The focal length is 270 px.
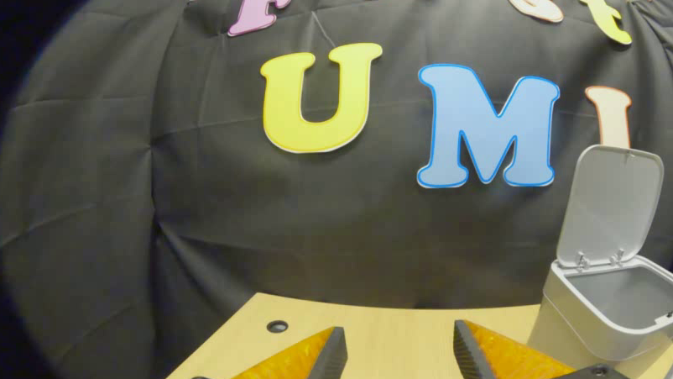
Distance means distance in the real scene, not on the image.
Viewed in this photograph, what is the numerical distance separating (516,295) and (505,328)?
128mm

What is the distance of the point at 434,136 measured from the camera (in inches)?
22.67

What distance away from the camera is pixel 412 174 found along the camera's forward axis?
2.024 ft

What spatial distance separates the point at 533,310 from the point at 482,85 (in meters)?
0.738

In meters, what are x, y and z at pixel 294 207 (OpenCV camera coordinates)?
(-0.108, 0.050, 0.683)

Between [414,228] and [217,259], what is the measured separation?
2.005 ft

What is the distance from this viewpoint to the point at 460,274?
2.012 feet

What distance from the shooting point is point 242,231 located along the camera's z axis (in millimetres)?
730

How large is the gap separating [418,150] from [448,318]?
1.678 ft

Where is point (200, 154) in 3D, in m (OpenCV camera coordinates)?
(-0.410, -0.124, 0.727)

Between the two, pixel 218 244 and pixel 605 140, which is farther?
pixel 218 244

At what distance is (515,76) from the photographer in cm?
51.2

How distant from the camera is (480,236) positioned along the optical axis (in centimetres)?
58.6

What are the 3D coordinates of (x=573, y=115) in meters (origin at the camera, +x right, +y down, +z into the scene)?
(0.609, -0.251, 0.482)

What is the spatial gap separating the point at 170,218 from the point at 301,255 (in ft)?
1.613

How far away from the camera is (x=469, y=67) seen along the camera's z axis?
0.542 metres

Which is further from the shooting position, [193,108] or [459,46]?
[193,108]

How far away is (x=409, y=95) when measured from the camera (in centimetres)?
60.2

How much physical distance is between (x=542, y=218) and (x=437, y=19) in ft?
2.197

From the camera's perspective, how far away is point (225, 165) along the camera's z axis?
0.715 metres
